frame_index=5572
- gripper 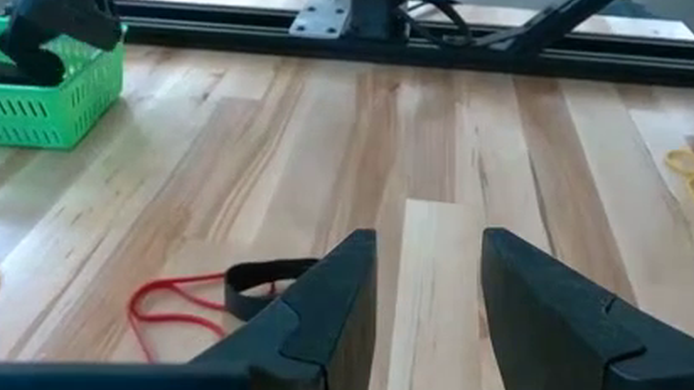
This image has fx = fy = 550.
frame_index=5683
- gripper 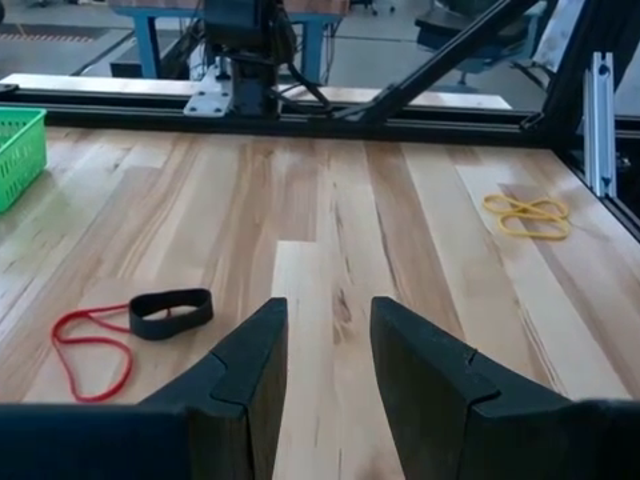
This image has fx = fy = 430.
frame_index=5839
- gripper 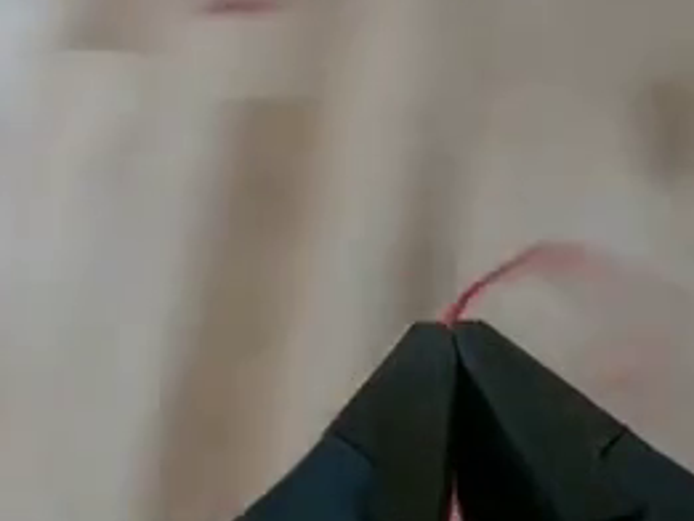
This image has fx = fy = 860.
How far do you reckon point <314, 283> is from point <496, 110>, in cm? About 8.1 centimetres
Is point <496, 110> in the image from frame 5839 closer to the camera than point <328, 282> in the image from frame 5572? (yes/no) No
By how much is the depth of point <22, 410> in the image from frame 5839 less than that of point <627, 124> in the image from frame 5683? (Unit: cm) 26.5 centimetres
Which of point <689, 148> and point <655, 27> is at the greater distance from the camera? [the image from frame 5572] Point <655, 27>
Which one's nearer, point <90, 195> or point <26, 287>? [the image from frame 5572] Point <26, 287>
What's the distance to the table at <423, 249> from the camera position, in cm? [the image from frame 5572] About 32.6 centimetres
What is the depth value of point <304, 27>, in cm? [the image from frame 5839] About 30.6 centimetres
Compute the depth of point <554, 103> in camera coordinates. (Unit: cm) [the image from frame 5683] About 51.0 centimetres
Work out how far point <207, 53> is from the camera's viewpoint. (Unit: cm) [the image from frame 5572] About 53.9 centimetres
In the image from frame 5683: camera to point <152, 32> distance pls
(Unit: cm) About 144.6 centimetres
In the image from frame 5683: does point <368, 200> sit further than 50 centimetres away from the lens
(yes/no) No
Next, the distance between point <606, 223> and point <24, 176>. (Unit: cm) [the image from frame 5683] About 54.4 centimetres
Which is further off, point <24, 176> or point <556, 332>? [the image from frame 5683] Point <24, 176>
